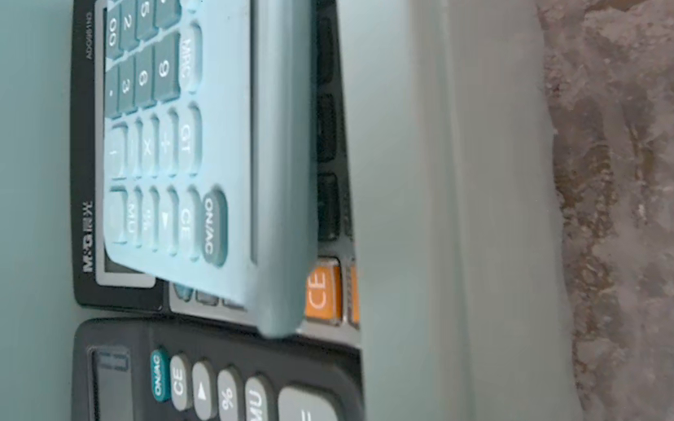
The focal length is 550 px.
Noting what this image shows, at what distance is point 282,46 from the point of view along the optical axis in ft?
0.363

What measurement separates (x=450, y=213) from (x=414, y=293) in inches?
0.49

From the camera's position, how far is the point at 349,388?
5.50 inches

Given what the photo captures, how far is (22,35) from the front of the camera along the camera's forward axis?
210 mm

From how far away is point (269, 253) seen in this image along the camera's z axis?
0.377ft

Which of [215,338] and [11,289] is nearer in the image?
[215,338]

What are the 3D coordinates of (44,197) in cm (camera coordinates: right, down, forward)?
(-11.8, -0.6, 21.6)

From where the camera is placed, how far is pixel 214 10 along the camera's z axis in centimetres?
13.0

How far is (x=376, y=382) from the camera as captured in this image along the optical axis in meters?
0.089

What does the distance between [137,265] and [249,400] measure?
0.169ft

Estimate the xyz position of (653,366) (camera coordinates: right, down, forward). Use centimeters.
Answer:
(10.3, 4.6, 18.9)

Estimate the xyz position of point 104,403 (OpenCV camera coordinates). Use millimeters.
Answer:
(-87, 65, 207)

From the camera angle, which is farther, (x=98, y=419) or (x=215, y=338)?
(x=98, y=419)

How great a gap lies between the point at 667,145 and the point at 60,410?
0.239m

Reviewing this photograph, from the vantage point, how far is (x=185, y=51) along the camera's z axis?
14.3 centimetres

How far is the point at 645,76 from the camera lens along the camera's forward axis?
183mm

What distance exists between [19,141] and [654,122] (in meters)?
0.232

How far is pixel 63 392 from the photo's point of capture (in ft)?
0.722

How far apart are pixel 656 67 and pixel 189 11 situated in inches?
5.95
